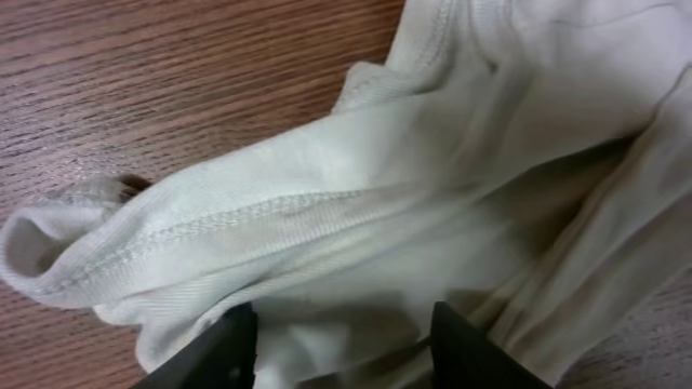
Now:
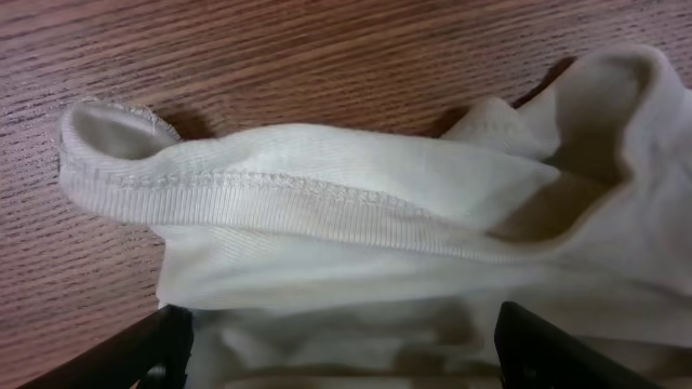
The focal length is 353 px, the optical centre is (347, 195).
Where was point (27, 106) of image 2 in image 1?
[25, 139]
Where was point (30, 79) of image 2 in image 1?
[29, 114]
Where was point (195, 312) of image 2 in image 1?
moved
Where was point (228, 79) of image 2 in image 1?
[219, 112]
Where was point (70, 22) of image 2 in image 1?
[68, 60]
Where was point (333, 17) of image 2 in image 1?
[318, 53]
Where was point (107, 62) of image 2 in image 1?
[103, 97]
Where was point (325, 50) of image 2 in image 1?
[311, 84]
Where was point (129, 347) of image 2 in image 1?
on the gripper
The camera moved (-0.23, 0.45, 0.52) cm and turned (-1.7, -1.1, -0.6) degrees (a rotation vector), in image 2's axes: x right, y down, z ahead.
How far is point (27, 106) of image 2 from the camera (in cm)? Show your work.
Match in image 1: (25, 139)
Lens distortion: small
Without the rotation = (25, 139) rotated by (1.7, 1.1, 0.6) degrees = (36, 126)
Disparity in y = 126 − 106 = 20 px
Pixels from centre = 126 − 195 = -69 px
Depth = (focal length × move down − pixels from centre × move ahead) ÷ disparity = (353 × 0.45 − (-69) × 0.52) ÷ 20 = (158.85 − (-35.88)) ÷ 20 = 194.73 ÷ 20 = 9.7 cm
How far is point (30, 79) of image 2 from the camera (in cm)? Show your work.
Match in image 1: (29, 114)
Lens distortion: small
Without the rotation = (29, 114) rotated by (1.7, 1.1, 0.6) degrees = (40, 101)
Disparity in y = 101 − 79 = 22 px
Pixels from centre = 101 − 195 = -94 px
Depth = (focal length × move down − pixels from centre × move ahead) ÷ disparity = (353 × 0.45 − (-94) × 0.52) ÷ 22 = (158.85 − (-48.88)) ÷ 22 = 207.73 ÷ 22 = 9.4 cm
